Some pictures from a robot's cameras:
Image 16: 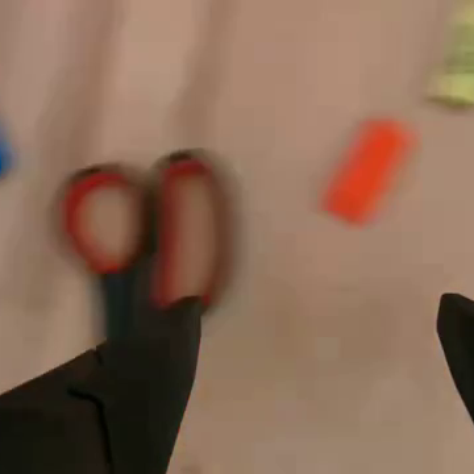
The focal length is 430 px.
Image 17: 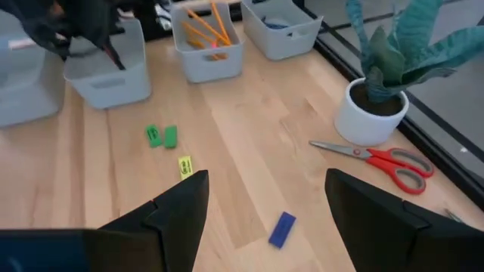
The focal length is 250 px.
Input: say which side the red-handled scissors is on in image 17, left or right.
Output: Right.
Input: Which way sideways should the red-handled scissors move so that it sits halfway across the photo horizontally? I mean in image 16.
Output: Right.
